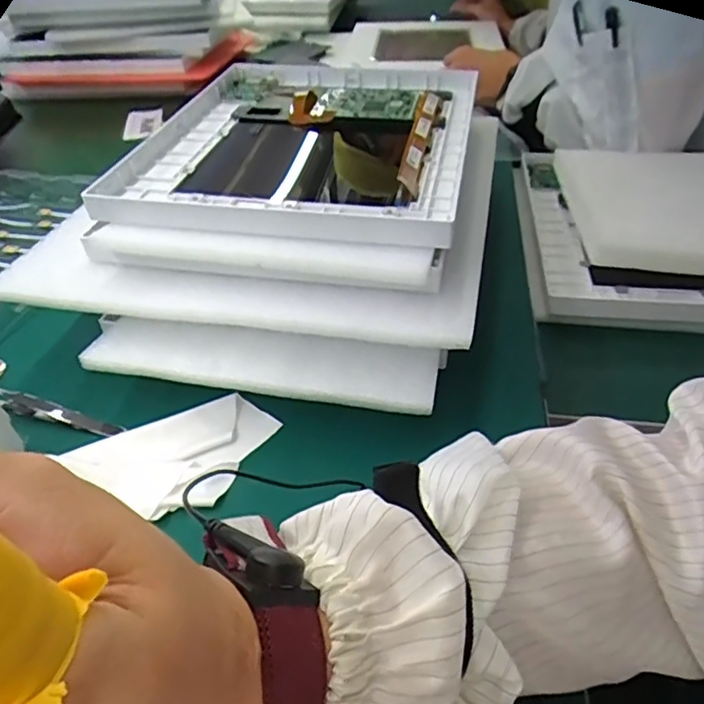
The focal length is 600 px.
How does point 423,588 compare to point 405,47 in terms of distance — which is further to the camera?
point 405,47

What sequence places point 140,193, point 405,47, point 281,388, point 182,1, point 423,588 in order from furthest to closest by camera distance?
1. point 405,47
2. point 182,1
3. point 140,193
4. point 281,388
5. point 423,588

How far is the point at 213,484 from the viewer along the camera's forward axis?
35.4 cm

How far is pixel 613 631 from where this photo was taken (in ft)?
0.667

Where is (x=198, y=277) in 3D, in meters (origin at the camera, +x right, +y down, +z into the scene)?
(-0.102, -0.050, 0.396)

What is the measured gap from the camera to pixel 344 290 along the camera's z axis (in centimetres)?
37.2

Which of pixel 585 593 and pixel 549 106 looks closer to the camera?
pixel 585 593

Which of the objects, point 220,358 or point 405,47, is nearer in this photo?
point 220,358

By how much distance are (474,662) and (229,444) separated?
22.4cm

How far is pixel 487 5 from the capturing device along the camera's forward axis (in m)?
1.001

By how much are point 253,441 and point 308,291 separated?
0.101 metres

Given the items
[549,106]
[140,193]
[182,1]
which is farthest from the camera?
[182,1]

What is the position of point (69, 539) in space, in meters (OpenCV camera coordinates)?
(-0.053, 0.035, 0.112)

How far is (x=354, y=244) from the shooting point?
375 millimetres

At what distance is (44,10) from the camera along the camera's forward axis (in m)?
0.872

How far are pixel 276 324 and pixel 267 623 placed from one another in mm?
234

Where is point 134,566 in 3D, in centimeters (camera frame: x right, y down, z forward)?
(-4.2, 4.2, 11.5)

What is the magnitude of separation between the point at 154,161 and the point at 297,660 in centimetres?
42.8

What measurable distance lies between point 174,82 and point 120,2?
0.125m

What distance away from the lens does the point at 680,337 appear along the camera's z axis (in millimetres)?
492

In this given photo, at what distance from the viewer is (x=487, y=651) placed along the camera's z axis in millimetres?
190

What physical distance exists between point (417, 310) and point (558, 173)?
354 mm

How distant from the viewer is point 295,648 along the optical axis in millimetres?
154
